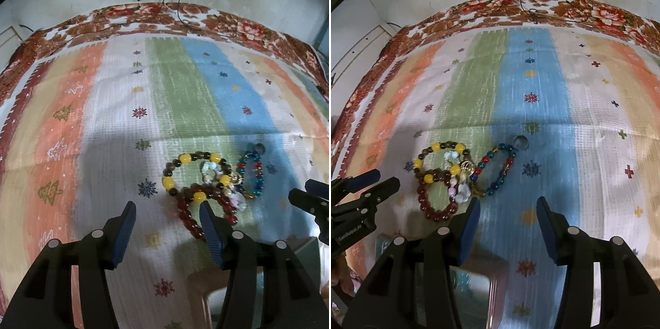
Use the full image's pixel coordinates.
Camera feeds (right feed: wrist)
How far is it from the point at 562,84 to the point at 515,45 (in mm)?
190

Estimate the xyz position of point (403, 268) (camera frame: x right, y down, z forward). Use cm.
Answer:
(-4.4, 4.7, 5.0)

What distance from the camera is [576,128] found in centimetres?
18.8

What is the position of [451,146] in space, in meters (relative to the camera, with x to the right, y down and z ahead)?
(-0.063, -0.026, 0.219)

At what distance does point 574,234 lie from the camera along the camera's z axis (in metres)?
0.07

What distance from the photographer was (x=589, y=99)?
0.20 meters

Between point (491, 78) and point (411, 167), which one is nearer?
point (411, 167)

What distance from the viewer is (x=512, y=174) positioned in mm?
188

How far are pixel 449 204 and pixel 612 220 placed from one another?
0.20m

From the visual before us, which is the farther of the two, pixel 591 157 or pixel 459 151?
pixel 459 151

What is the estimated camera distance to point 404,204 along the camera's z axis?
20.4 centimetres

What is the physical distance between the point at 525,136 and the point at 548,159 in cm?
4.4

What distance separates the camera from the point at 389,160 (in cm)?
24.2

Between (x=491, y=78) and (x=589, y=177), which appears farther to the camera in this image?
(x=491, y=78)

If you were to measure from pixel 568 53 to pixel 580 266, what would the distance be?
387mm

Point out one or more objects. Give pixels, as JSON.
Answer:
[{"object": "blue-and-red bracelet", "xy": [499, 172]}, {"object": "ring", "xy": [520, 142]}]

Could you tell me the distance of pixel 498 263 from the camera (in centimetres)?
15.0

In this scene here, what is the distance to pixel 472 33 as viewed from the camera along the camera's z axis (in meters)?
0.38
